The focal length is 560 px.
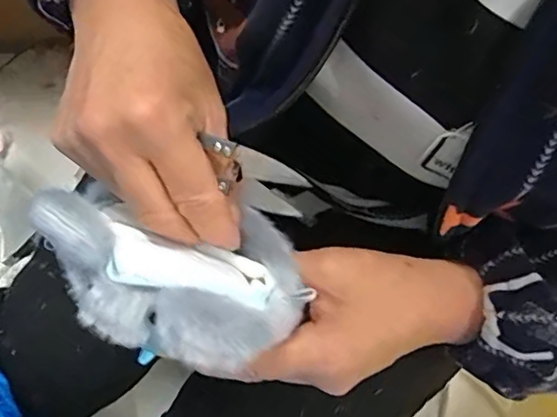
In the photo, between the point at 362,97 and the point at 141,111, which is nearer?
the point at 141,111

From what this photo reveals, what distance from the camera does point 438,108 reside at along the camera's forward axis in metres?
0.239

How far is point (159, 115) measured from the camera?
0.214m

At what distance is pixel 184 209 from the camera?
0.234 meters

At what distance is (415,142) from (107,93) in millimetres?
141

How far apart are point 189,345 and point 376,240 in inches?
7.10

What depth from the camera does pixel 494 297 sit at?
27.1cm

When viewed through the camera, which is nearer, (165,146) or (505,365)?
(165,146)

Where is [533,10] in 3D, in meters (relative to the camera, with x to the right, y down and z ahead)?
(0.094, -0.073, 0.203)

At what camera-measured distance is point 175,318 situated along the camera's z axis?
0.716ft

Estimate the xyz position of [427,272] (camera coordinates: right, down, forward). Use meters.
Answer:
(0.076, 0.033, 0.283)

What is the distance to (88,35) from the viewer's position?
0.812 feet

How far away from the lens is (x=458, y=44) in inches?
8.65

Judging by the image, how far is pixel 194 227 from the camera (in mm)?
241

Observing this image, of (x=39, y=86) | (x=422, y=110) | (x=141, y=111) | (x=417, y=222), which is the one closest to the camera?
(x=141, y=111)

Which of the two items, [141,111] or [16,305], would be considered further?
[16,305]

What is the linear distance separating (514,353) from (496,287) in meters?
0.032

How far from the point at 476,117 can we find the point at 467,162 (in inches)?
0.78

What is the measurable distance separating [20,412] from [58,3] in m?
0.254

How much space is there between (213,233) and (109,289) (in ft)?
0.161

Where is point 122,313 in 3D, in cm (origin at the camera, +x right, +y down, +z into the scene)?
(-6.5, 4.4, 23.5)

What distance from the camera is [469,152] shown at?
23.2 cm

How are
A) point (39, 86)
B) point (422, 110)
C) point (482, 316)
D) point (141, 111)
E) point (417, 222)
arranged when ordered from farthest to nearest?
point (39, 86) → point (417, 222) → point (482, 316) → point (422, 110) → point (141, 111)
